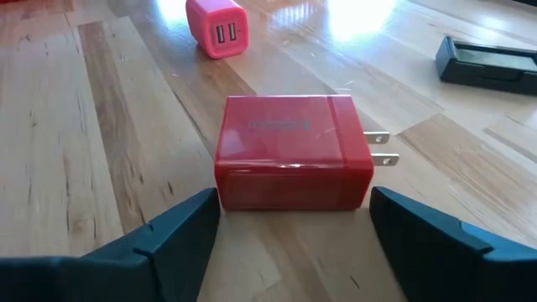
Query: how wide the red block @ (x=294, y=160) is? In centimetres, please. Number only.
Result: 5.5
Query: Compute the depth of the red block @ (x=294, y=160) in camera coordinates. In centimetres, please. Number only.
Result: 9.6
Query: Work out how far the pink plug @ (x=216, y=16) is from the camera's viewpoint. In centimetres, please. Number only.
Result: 17.7
